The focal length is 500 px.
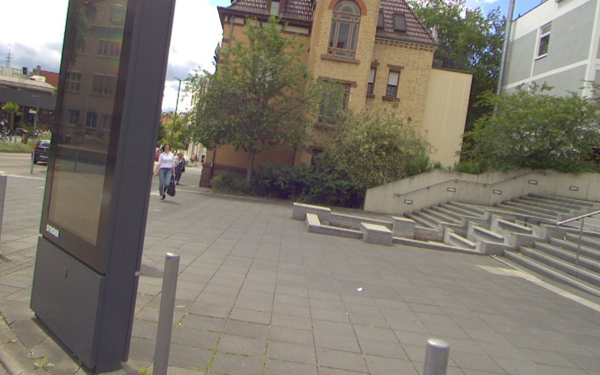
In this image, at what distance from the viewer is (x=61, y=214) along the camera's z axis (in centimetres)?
981

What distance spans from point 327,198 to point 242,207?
5370 millimetres

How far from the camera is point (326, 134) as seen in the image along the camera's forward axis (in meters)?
25.0

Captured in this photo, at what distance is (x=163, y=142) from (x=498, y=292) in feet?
20.5

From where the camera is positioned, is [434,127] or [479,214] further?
[434,127]

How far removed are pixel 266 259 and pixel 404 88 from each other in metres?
20.8

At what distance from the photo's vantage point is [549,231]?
490 inches

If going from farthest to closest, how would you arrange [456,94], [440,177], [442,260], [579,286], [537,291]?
[456,94]
[440,177]
[442,260]
[579,286]
[537,291]

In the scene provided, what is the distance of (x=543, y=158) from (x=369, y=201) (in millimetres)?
7020

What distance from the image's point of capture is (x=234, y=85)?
21368 millimetres

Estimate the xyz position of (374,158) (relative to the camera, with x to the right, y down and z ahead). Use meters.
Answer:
(3.10, -1.17, 21.47)

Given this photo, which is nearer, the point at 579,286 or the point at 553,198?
the point at 579,286

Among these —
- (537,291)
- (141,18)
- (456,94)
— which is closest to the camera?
(141,18)

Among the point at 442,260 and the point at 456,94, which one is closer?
the point at 442,260

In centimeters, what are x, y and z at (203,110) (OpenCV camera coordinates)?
(-418, -321, 2138)

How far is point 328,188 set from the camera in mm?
21139

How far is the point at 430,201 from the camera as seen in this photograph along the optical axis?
21402 millimetres

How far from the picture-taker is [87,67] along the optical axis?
22720mm

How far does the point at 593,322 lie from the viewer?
266 inches

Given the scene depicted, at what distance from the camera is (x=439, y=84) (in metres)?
28.4

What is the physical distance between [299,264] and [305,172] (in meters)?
13.9

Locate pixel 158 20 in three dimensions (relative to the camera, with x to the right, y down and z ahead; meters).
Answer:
(-0.91, -1.04, 3.14)

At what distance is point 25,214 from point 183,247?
359 centimetres
